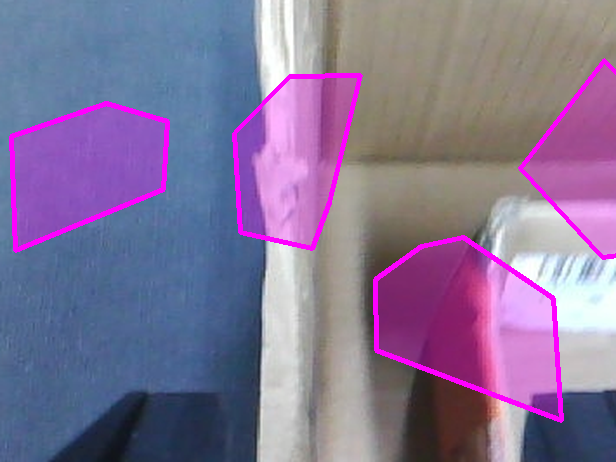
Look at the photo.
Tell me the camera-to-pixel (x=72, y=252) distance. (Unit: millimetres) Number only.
406
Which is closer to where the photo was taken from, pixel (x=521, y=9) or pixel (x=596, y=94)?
pixel (x=521, y=9)
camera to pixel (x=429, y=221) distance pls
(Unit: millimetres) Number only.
399
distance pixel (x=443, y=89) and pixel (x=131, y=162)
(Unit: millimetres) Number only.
162
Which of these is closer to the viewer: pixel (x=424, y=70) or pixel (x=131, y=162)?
pixel (x=424, y=70)
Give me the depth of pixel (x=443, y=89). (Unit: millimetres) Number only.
346
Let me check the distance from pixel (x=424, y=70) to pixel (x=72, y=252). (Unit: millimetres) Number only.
186
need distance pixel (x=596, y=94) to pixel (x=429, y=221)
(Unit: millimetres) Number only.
96
